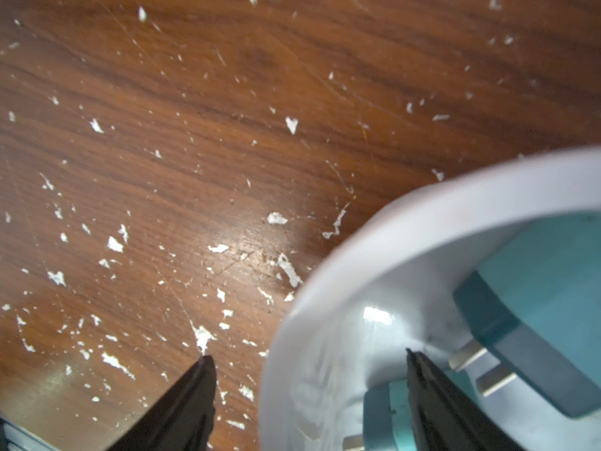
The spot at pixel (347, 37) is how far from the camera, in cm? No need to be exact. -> 9
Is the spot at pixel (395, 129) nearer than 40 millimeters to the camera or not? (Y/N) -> N.
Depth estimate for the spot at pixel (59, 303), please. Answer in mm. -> 166
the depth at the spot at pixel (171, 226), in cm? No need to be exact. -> 13
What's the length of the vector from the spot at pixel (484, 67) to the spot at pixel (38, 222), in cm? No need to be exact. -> 23
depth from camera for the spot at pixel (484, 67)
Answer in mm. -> 80
